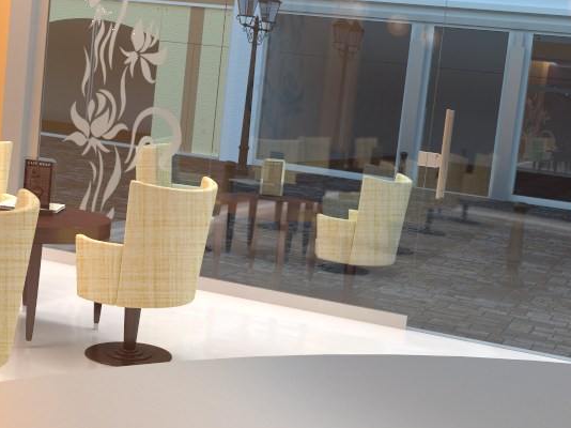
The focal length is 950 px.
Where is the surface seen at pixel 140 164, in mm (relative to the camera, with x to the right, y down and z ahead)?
(-1110, -382, 7325)

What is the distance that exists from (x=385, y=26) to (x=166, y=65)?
1732 mm

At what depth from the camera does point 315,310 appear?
6.85m

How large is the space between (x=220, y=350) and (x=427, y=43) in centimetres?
250

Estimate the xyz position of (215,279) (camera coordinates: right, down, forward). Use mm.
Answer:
(-523, 493, 7144)

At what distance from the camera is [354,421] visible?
130cm

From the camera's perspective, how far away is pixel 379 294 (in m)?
6.67

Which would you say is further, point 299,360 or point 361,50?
point 361,50

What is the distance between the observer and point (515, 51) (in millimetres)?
6177

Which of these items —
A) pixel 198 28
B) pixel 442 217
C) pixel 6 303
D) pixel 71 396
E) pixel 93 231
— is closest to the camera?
pixel 71 396

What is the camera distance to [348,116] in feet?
21.8

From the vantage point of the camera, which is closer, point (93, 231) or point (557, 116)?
point (93, 231)

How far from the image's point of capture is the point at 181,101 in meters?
7.15

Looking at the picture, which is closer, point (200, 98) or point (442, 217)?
point (442, 217)

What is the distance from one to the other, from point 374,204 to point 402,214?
211 mm

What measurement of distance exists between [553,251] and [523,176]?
54 cm

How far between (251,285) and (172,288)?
2.04 meters

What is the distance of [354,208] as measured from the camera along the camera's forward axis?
6689 millimetres

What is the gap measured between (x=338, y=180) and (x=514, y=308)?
1510mm

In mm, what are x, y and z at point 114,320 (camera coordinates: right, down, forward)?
(-1077, 672, 6052)

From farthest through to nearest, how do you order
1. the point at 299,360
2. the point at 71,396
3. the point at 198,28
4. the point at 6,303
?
1. the point at 198,28
2. the point at 6,303
3. the point at 299,360
4. the point at 71,396

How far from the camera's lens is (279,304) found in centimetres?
695

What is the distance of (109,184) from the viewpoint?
7.45 m
